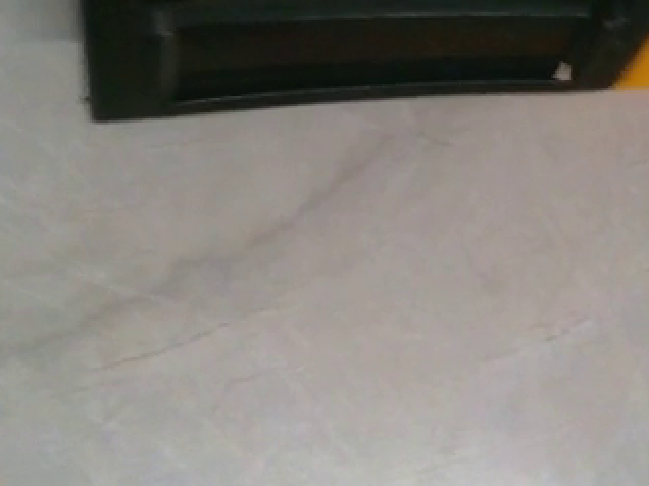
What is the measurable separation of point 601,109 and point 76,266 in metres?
0.146

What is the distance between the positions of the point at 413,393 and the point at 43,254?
100 mm

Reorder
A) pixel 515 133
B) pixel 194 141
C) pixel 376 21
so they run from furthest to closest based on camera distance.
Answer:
pixel 515 133
pixel 194 141
pixel 376 21

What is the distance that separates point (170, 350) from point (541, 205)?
10.7 centimetres

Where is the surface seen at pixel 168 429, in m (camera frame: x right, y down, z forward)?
(-0.037, 0.045, 0.199)

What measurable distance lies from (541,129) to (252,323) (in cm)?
9.5

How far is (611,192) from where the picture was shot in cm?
22.7

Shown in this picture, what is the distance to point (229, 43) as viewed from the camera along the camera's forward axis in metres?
0.148

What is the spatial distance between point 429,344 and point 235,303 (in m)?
0.054

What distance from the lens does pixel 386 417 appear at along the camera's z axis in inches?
8.48

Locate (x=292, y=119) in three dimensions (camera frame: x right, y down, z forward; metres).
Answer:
(-0.008, -0.030, 0.197)

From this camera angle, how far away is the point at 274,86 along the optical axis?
0.161m

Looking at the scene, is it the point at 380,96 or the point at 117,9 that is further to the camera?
the point at 380,96

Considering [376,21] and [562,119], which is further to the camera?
[562,119]

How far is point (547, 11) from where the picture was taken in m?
0.162

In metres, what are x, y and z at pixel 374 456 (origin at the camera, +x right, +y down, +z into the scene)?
(0.014, 0.056, 0.216)

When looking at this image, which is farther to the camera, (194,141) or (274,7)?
(194,141)

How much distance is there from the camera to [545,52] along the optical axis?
0.172 m

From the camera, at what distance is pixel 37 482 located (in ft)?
0.628

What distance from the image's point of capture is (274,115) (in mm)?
196

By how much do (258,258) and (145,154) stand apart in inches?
1.44

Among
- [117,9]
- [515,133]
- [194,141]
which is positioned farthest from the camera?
[515,133]

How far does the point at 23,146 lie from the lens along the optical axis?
7.10 inches
